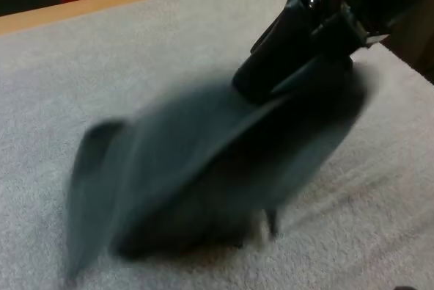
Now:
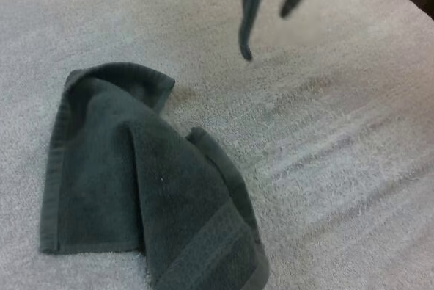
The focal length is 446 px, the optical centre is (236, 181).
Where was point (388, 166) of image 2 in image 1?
[388, 223]
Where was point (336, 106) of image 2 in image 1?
[335, 165]
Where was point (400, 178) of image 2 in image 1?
[400, 235]
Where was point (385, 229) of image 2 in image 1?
[388, 287]
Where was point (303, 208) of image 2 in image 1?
[306, 267]
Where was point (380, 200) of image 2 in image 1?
[381, 257]
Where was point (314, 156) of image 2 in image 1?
[315, 214]
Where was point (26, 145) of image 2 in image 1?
[39, 209]
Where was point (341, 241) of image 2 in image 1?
out of view
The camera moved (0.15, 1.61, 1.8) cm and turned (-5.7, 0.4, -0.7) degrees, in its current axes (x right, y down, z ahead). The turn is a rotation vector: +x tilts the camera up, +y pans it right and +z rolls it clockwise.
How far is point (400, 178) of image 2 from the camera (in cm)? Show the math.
Match in image 1: (400, 235)
Lens distortion: small
Without the rotation = (400, 235) rotated by (5.7, -0.4, 0.7) degrees = (395, 192)
Shift in y = 192 − 178 = 14 px
Pixels from centre = 192 − 181 = 11 px
Depth = (focal length × move down − pixels from centre × move ahead) / shift = (446 × 1.61 − 11 × 1.8) / 14 = (718.06 − 19.8) / 14 = 698.26 / 14 = 49.9 cm
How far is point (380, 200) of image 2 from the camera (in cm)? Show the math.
Match in image 1: (381, 257)
Lens distortion: small
Without the rotation = (381, 257) rotated by (5.7, -0.4, 0.7) degrees = (375, 214)
Shift in y = 214 − 200 = 14 px
Pixels from centre = 214 − 181 = 33 px
Depth = (focal length × move down − pixels from centre × move ahead) / shift = (446 × 1.61 − 33 × 1.8) / 14 = (718.06 − 59.4) / 14 = 658.66 / 14 = 47.0 cm
